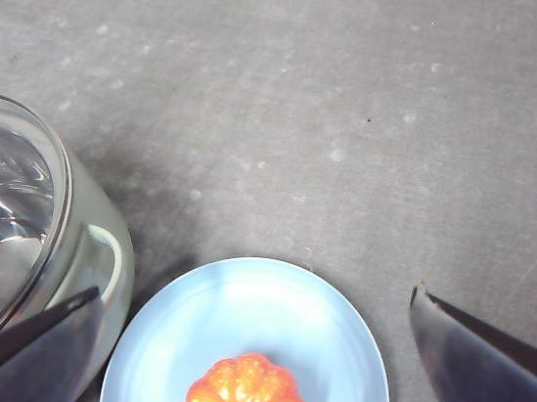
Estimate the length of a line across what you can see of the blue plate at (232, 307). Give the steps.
Real size ≈ 19.4 cm
Edges: (112, 354), (380, 354)
Apparent size = 380 - 112 = 268 px
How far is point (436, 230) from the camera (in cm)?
38.2
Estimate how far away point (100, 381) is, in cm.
34.4
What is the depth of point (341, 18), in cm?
54.8
